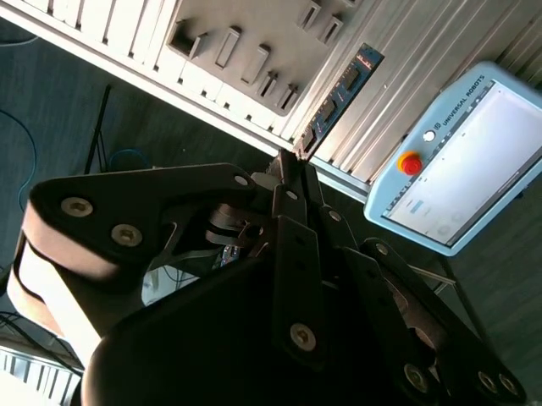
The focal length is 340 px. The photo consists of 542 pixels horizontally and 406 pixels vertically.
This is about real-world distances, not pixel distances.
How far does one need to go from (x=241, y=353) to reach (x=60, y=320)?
0.044 meters

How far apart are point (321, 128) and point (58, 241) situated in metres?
0.124

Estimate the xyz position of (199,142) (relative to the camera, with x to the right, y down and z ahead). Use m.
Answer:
(-0.304, -0.250, 1.449)

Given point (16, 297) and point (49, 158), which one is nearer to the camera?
point (16, 297)

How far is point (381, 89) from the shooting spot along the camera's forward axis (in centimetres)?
50.8

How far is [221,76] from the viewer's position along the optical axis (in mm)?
501

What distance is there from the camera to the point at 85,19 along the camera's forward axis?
0.475 metres

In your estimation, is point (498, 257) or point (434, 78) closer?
point (434, 78)

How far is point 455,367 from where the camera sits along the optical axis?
8.7 centimetres

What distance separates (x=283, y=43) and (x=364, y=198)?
30.0cm

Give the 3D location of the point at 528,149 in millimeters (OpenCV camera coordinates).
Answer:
(401, -80, 516)

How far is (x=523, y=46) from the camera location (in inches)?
18.29

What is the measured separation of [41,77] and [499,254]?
2.256 meters

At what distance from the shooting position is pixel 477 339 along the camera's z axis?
0.098 metres

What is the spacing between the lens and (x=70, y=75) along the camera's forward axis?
131.7 centimetres

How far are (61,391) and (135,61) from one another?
1033mm

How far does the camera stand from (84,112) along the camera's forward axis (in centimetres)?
140.1

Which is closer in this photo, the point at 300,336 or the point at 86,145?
the point at 300,336

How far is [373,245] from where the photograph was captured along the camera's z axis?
0.124m

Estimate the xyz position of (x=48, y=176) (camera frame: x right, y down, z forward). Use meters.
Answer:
(-1.057, -0.115, 1.588)

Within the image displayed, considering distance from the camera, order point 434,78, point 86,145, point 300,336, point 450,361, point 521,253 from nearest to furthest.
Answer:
point 300,336 → point 450,361 → point 434,78 → point 86,145 → point 521,253

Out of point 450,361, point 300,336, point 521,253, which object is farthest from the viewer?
point 521,253

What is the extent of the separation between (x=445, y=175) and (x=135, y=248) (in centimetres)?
56.7
